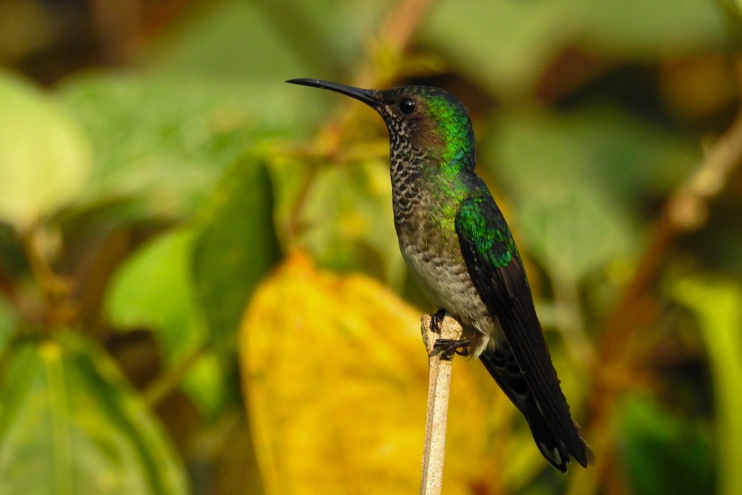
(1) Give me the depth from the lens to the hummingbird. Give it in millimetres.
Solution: 330
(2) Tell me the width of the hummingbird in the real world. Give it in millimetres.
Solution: 23
